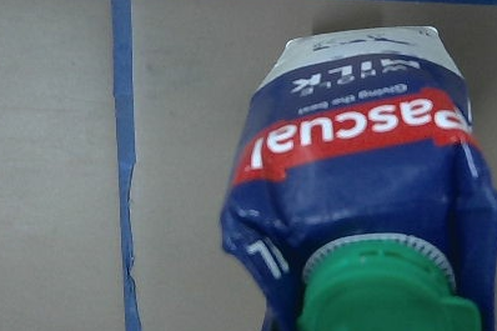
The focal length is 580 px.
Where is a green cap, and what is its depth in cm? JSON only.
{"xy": [383, 325], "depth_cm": 12.0}
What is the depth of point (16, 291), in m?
0.352
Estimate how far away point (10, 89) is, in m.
0.316
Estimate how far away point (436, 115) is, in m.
0.148
